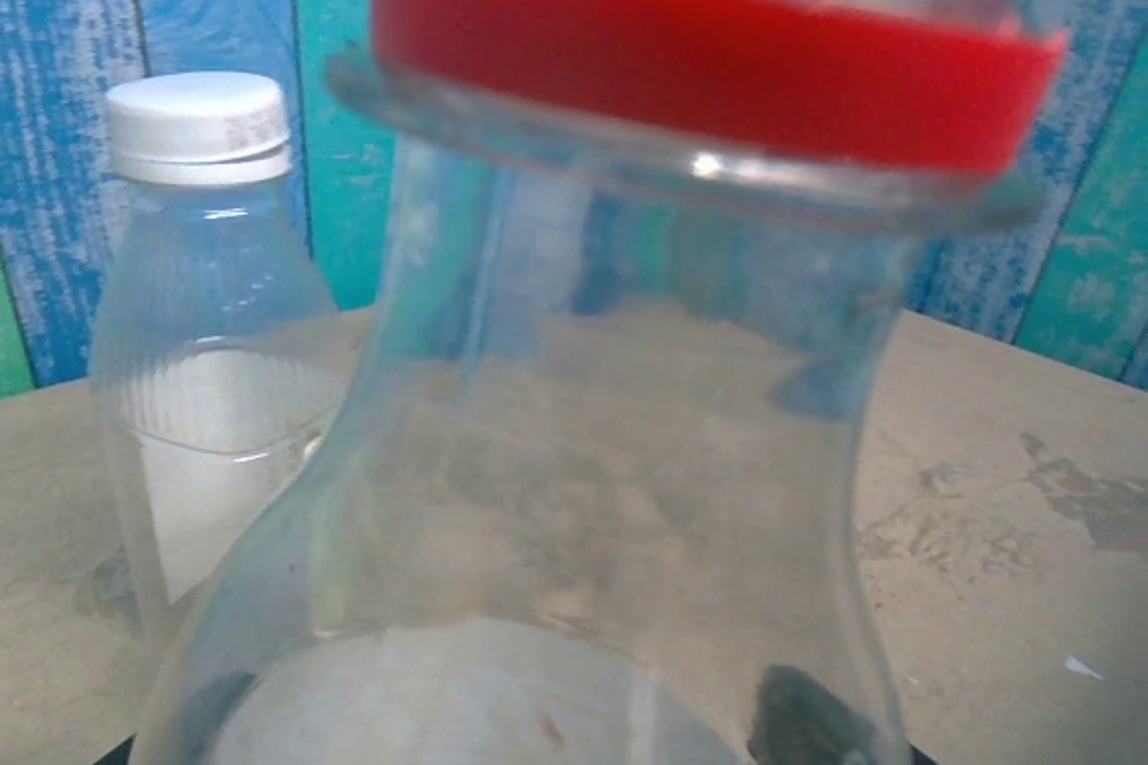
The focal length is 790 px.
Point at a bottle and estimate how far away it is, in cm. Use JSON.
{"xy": [219, 375], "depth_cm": 20.1}
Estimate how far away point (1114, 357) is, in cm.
61.6
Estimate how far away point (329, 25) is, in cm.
50.2
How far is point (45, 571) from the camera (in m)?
0.327
